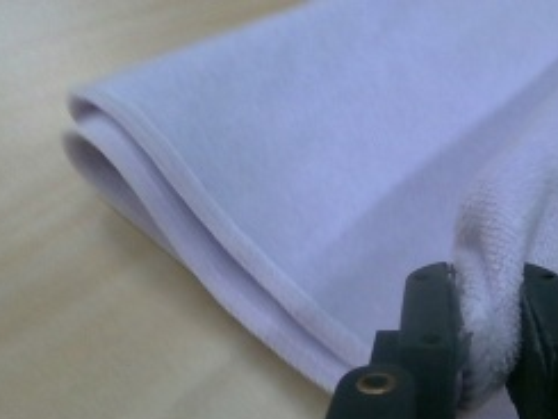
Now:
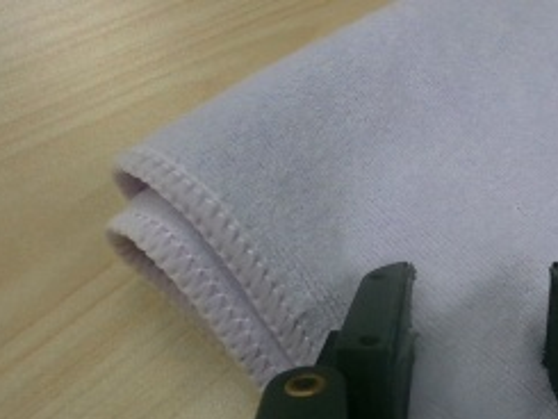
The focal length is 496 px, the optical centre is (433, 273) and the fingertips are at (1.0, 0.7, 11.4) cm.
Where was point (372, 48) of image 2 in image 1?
[271, 41]
